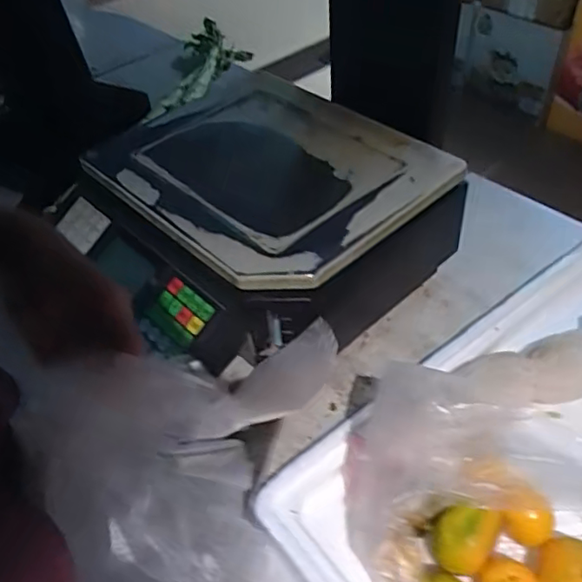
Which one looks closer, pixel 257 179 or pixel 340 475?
pixel 340 475

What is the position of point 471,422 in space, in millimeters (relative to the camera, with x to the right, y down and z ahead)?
(148, 108, 487)

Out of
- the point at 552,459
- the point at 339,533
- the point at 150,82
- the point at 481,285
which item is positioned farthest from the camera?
the point at 150,82

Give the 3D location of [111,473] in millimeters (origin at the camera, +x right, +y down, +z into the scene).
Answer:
(-109, 112, 361)

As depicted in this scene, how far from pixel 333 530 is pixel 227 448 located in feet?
0.62

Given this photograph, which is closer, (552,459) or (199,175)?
(552,459)

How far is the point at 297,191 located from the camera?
63.7 centimetres

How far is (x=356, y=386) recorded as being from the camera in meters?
0.65

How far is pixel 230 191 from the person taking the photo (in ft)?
2.10

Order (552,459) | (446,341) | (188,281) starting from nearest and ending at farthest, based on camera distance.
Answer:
(552,459) → (188,281) → (446,341)

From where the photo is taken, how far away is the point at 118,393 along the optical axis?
36.6 cm

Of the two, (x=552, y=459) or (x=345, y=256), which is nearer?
(x=552, y=459)

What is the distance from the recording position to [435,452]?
500 millimetres

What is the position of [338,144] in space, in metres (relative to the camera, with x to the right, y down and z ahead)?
(0.055, -0.170, 0.686)

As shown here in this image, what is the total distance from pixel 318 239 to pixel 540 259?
0.32m

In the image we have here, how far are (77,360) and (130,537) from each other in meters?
0.11

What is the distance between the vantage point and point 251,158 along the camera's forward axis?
0.68 m

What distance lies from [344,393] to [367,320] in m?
0.09

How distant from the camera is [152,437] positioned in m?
0.37

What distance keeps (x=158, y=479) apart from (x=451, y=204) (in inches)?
18.42

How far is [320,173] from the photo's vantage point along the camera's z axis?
65.6cm

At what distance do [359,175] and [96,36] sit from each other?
0.76 metres

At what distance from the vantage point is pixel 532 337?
632 mm
